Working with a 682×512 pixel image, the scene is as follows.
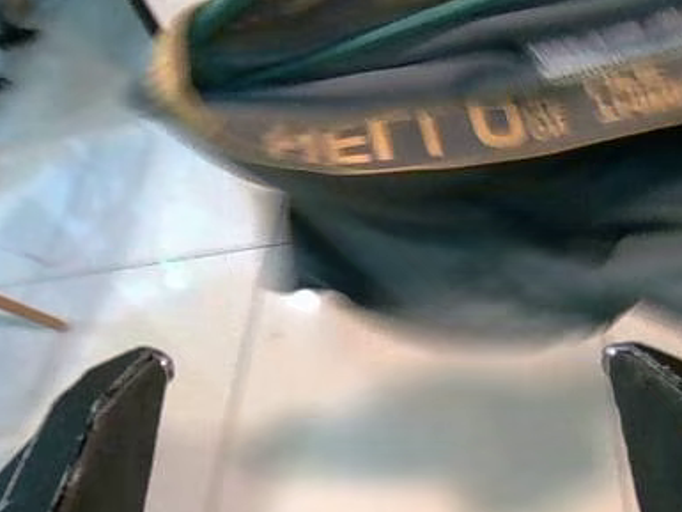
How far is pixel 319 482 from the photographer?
3.195 feet

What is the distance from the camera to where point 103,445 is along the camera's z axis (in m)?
0.081

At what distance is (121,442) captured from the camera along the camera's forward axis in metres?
0.088

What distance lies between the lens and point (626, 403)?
10.5 centimetres

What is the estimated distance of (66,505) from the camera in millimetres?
73

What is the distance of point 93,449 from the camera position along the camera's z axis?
7.9cm

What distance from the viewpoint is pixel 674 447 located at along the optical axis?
0.089 m

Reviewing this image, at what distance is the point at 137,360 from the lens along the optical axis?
4.95 inches
